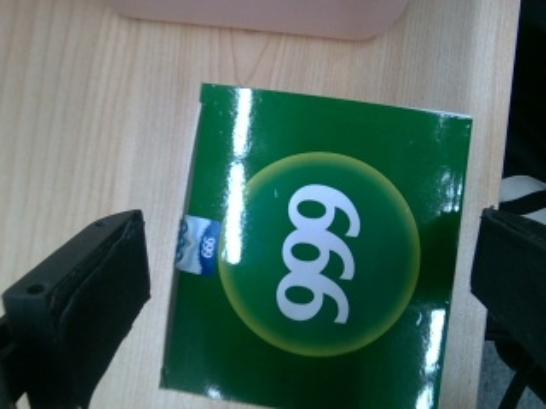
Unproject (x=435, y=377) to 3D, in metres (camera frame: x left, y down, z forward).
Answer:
(-0.043, 0.046, 0.097)

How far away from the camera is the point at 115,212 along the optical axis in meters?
0.184

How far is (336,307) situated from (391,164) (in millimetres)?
41

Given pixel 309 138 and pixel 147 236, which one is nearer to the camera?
pixel 309 138

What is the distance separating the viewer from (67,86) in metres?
0.188

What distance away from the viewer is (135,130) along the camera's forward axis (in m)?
0.186

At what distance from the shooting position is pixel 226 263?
0.329ft

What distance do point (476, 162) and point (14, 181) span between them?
0.749 feet

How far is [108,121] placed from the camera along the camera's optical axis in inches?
7.35

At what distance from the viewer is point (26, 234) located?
0.186 m

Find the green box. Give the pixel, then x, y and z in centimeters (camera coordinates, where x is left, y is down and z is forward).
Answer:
(319, 247), at (-1.3, 1.2, 9.9)

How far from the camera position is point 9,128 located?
0.618 feet

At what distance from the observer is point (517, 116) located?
22.5 centimetres

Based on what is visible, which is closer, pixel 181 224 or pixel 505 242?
pixel 505 242

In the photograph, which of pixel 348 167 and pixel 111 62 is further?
pixel 111 62

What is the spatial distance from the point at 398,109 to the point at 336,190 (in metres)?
0.028

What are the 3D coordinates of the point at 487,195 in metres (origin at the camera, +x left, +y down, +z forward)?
(-0.100, -0.004, 0.173)
